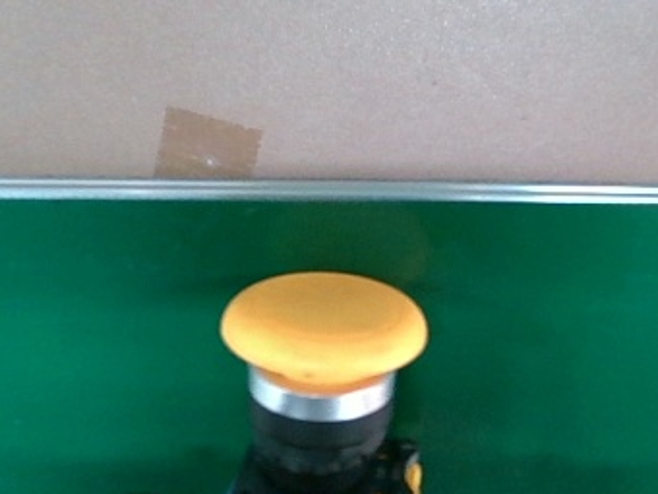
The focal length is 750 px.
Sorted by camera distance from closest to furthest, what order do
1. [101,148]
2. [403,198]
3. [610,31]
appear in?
1. [403,198]
2. [610,31]
3. [101,148]

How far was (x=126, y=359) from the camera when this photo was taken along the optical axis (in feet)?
0.569

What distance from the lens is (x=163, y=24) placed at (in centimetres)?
22.6

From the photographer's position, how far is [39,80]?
0.772 ft

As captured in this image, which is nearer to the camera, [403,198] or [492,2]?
[403,198]

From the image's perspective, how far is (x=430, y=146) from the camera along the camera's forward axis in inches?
8.76

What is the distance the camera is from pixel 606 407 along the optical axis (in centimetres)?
16.2

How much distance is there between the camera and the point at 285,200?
0.531 ft

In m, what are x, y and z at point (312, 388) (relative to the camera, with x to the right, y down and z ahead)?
(-0.003, 0.026, 0.141)

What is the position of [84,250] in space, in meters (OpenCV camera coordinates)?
(-0.052, 0.001, 0.170)

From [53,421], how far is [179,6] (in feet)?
0.392

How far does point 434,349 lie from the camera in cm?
16.4

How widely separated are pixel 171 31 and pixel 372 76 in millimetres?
60

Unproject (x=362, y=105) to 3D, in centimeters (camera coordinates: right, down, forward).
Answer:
(1.0, -4.2, 22.3)

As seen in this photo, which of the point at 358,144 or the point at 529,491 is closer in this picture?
the point at 529,491

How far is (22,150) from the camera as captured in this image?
9.47 inches

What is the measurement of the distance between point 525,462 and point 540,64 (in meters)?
0.114

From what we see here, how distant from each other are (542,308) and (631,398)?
0.030 metres

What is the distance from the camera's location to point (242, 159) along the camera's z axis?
9.11 inches

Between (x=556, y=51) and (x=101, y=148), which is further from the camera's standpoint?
(x=101, y=148)

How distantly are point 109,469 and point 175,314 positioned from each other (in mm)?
41

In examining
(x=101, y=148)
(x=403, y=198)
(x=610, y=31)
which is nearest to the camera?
(x=403, y=198)

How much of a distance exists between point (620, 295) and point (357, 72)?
0.344 ft
